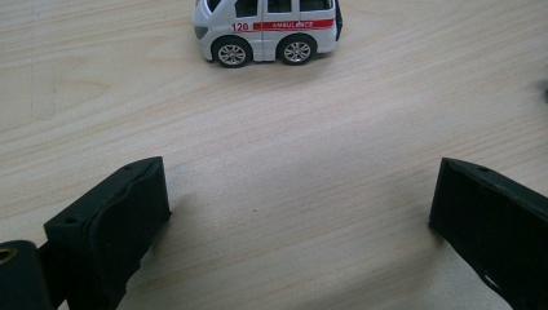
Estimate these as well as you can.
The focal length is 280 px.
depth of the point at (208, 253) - 4 inches
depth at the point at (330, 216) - 4 inches
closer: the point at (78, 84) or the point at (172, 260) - the point at (172, 260)
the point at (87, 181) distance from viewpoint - 4 inches
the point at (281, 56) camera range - 5 inches
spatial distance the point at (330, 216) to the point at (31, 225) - 4 inches
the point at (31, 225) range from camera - 4 inches
